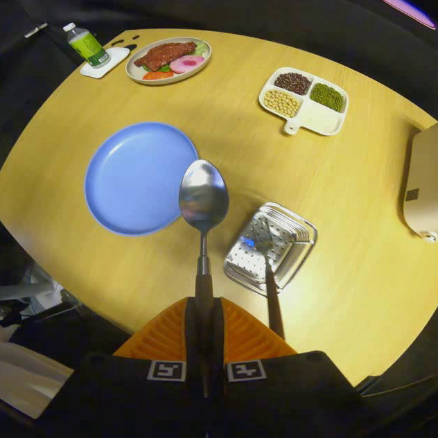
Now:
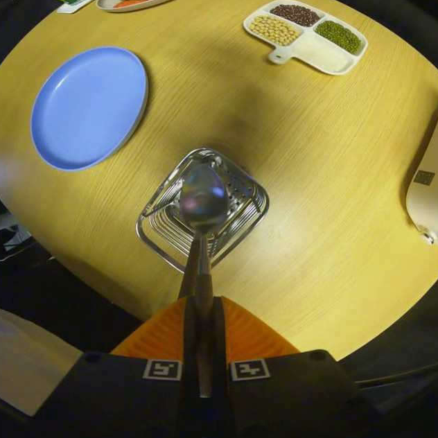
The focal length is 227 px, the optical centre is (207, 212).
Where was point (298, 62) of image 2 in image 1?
[304, 130]
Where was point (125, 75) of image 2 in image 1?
[173, 149]
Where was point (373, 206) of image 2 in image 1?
[382, 230]
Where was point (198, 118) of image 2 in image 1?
[240, 186]
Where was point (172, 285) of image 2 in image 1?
hidden
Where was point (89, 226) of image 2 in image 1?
[149, 284]
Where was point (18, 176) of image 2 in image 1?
[61, 240]
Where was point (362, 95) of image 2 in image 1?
[353, 147]
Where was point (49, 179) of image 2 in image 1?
[102, 243]
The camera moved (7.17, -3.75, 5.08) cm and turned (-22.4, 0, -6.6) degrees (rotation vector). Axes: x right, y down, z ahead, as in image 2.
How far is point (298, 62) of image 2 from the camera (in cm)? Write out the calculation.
Match in image 1: (304, 130)
Lens distortion: too large to triangulate
Estimated depth ≈ 20.4 cm
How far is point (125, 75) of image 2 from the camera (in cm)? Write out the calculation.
Match in image 1: (173, 149)
Lens distortion: too large to triangulate
Estimated depth ≈ 23.0 cm
